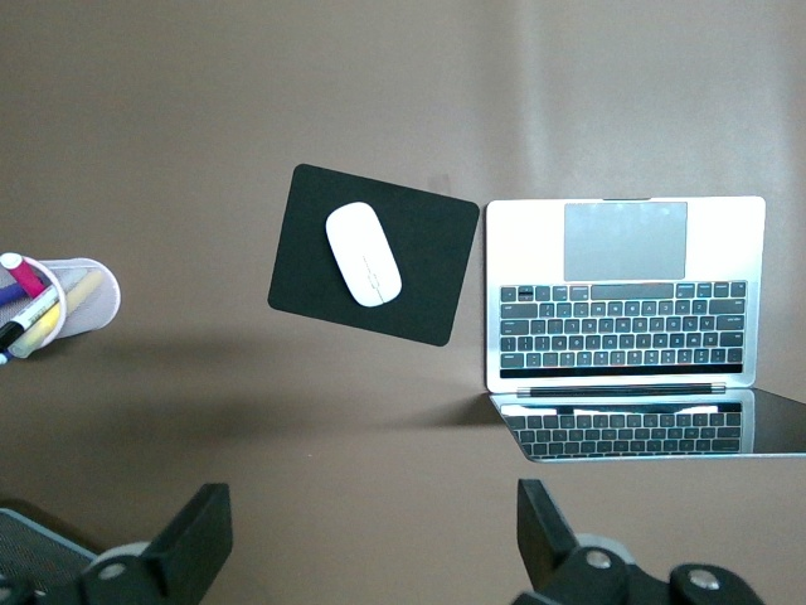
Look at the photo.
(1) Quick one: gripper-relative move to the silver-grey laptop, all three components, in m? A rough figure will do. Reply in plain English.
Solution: The three-part move needed to put the fingertips on the silver-grey laptop is 0.25 m to the right, 0.04 m up and 0.37 m forward.
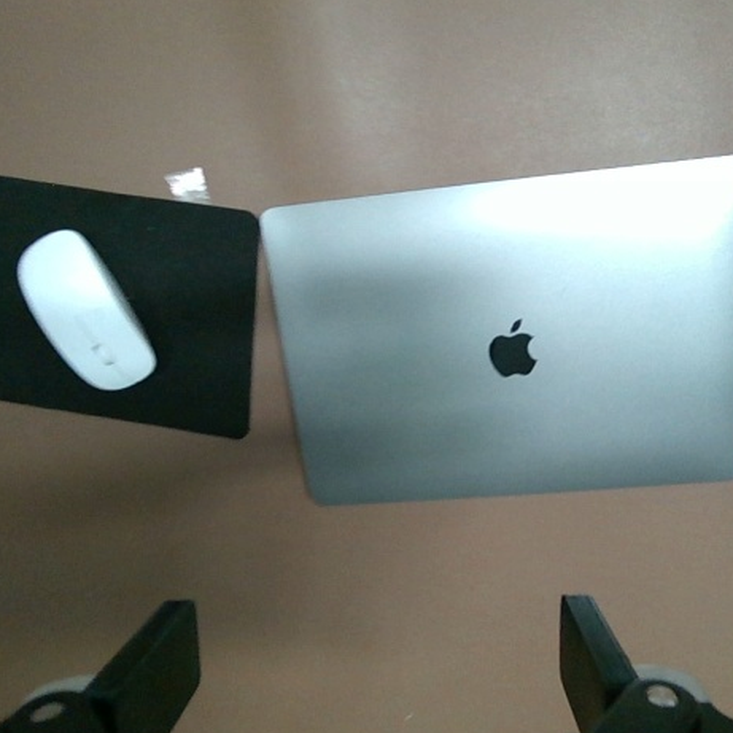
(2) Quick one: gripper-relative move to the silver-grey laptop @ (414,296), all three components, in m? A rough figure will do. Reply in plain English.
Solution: The three-part move needed to put the fingertips on the silver-grey laptop is 0.01 m to the right, 0.09 m up and 0.25 m forward.
